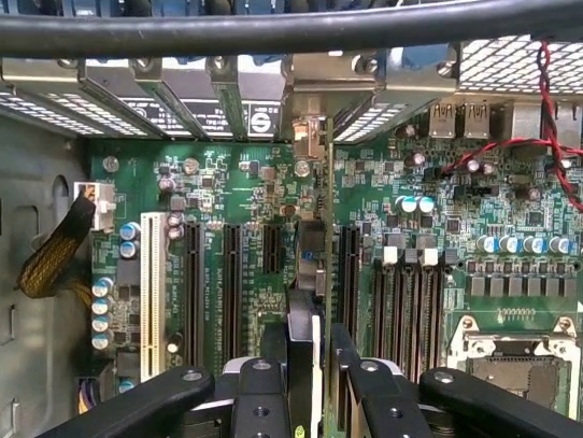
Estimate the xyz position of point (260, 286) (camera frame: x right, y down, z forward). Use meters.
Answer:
(-0.017, 0.036, 0.226)

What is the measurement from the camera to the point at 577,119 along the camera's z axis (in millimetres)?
204

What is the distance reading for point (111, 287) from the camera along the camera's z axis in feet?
0.715

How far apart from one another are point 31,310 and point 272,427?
0.146 metres

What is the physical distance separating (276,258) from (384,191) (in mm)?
68

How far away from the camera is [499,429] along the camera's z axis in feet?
0.292

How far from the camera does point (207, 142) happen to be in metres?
0.222

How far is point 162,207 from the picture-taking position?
22.1cm

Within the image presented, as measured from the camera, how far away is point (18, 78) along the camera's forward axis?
108 mm

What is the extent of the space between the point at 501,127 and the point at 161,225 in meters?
0.177

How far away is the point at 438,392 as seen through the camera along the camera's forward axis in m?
0.101

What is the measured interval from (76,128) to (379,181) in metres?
0.150

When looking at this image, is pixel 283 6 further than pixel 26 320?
No

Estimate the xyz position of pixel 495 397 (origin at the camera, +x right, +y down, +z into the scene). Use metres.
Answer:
(0.046, 0.040, 0.095)

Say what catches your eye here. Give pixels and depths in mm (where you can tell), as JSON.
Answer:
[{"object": "motherboard", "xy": [232, 187], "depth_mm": 224}, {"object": "gpu", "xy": [304, 284]}]

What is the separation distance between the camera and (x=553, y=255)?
9.36 inches

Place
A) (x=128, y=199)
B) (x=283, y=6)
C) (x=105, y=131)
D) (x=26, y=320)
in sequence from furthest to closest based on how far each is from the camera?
(x=128, y=199)
(x=105, y=131)
(x=26, y=320)
(x=283, y=6)

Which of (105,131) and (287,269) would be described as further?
(287,269)
